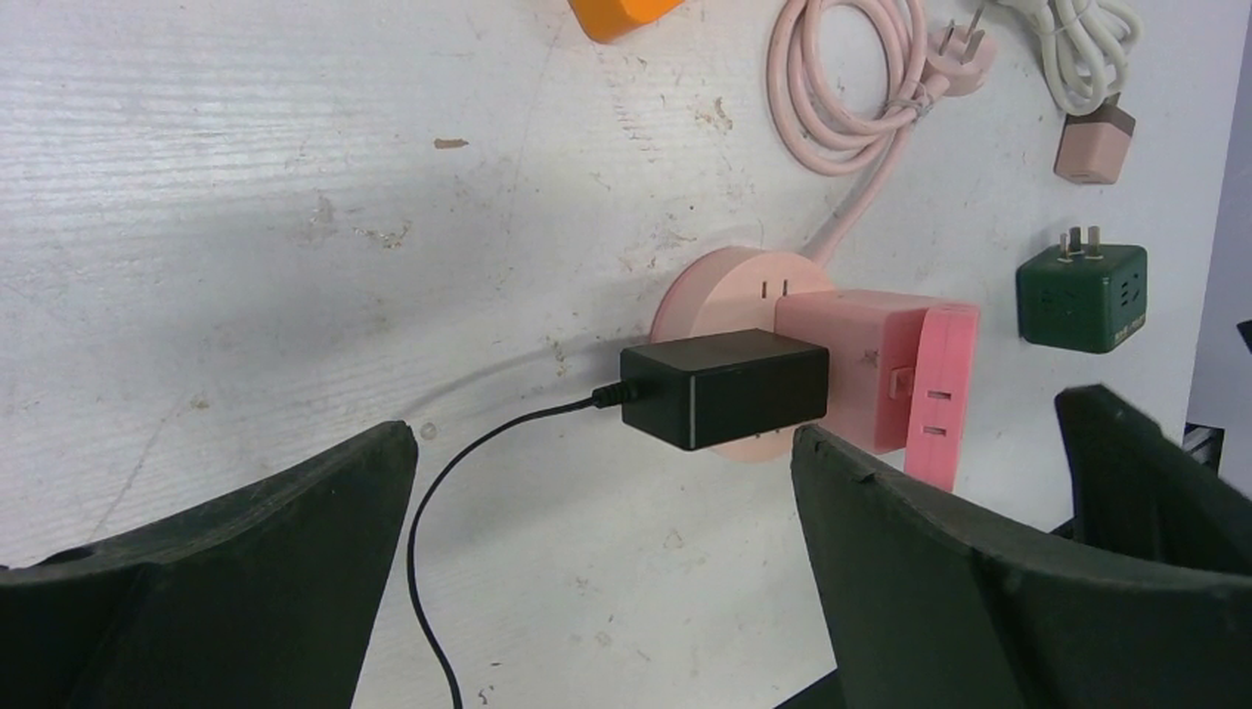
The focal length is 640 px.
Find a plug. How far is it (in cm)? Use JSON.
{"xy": [963, 48], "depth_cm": 33.2}
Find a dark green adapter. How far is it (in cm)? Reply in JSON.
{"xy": [1084, 279], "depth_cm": 40.4}
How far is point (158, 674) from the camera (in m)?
0.069
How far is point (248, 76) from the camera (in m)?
0.200
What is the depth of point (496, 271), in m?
0.253
